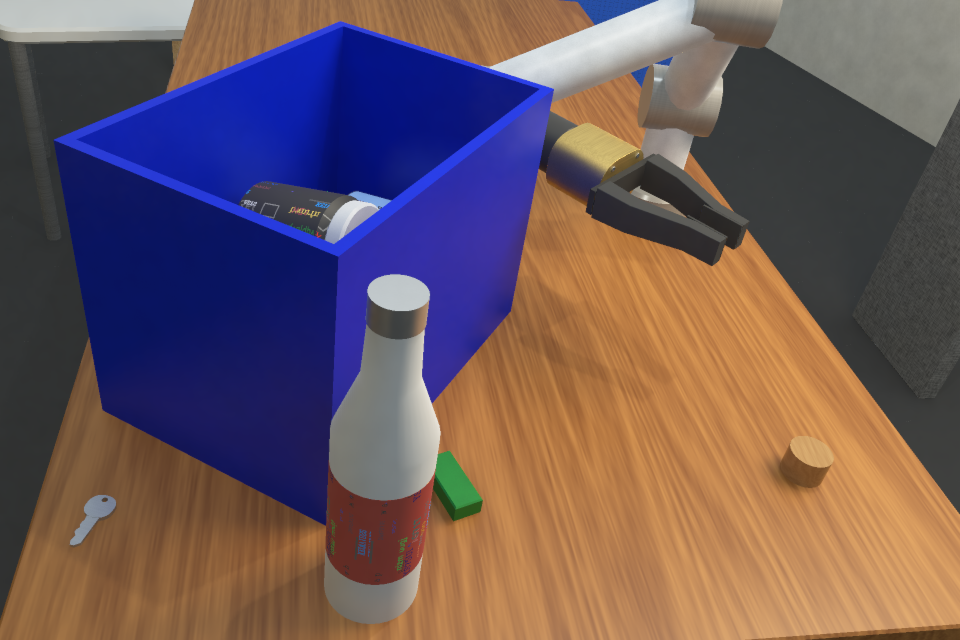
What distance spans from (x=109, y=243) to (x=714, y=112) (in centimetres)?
62.3

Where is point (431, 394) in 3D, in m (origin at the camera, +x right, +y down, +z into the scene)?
(-0.039, 0.059, 0.680)

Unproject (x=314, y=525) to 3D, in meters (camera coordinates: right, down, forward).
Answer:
(-0.112, 0.139, 0.580)

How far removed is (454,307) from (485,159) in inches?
4.71

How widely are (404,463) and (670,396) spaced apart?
14.01 inches

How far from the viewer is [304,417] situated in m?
0.530

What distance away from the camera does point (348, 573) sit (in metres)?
0.501

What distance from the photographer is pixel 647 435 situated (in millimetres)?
694

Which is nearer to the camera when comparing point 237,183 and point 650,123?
point 237,183

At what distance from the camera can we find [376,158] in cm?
77.4

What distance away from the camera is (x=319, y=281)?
1.521 feet

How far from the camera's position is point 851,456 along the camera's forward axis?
0.707 metres

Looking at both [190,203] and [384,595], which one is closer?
[190,203]

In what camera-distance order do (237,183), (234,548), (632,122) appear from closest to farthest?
(234,548), (237,183), (632,122)

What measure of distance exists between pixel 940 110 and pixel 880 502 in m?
2.710

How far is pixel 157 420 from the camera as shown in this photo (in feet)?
1.999

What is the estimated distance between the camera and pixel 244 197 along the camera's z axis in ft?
2.094
